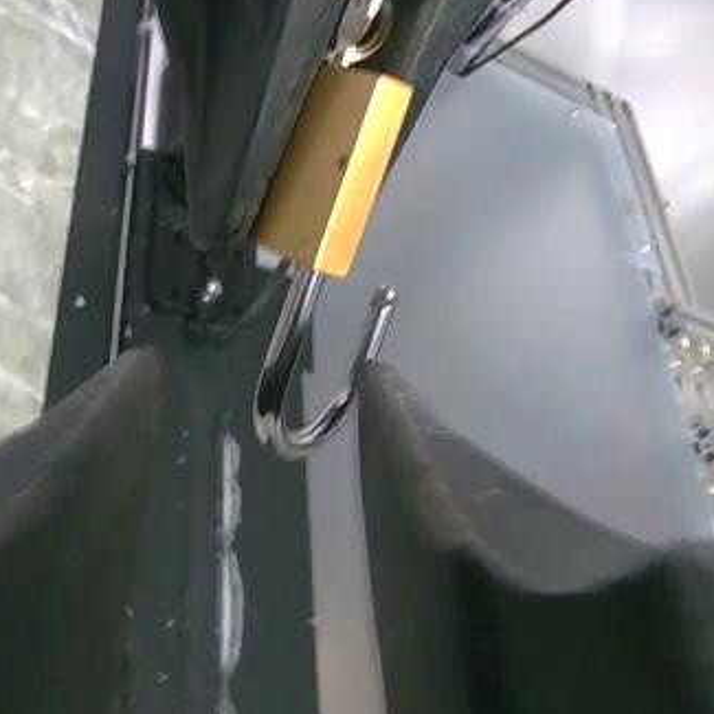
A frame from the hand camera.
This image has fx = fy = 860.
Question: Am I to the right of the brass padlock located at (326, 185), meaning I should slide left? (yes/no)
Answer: No

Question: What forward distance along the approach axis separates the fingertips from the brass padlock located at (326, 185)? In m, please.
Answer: 0.011 m

